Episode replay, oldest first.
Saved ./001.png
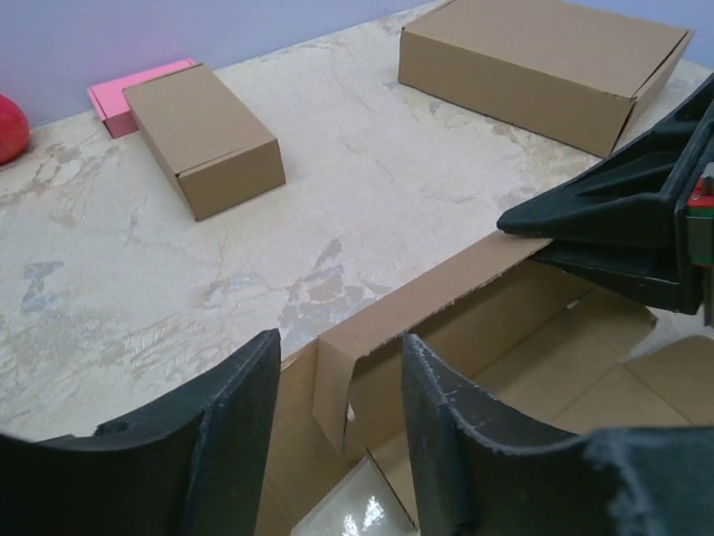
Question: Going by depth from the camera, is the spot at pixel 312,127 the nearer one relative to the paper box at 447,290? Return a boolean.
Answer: False

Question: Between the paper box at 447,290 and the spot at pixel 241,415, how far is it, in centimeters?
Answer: 12.5 cm.

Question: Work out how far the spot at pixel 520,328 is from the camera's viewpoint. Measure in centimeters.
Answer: 29.2 cm.

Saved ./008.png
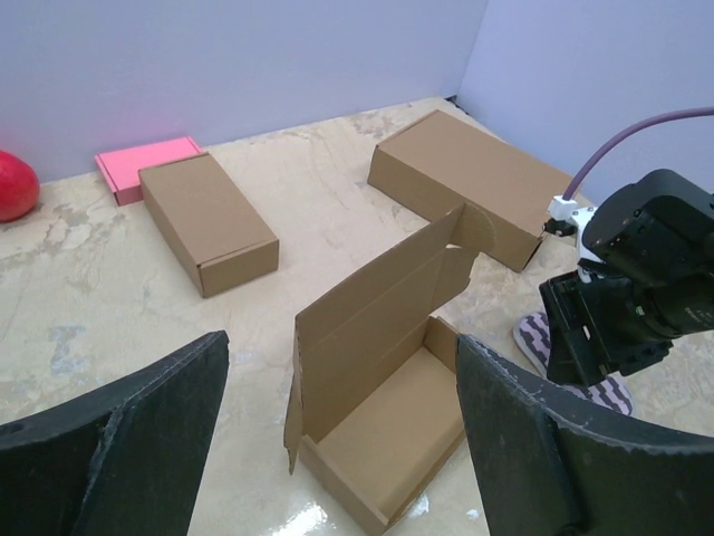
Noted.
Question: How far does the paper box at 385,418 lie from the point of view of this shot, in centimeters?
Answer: 41.3 cm.

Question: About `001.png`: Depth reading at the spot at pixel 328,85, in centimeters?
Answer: 53.6 cm.

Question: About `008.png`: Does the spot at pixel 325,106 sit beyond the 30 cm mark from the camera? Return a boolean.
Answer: True

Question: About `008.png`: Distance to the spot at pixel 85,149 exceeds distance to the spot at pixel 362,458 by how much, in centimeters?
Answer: 16.9 cm.

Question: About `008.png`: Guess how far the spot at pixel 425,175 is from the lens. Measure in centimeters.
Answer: 58.8 cm.

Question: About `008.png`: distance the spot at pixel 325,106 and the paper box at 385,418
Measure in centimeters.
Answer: 54.5 cm.

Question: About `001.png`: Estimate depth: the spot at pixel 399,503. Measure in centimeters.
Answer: 24.1 cm.

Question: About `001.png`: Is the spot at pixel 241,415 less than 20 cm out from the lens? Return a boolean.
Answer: True

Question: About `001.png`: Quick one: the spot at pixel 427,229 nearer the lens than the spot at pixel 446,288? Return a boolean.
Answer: False

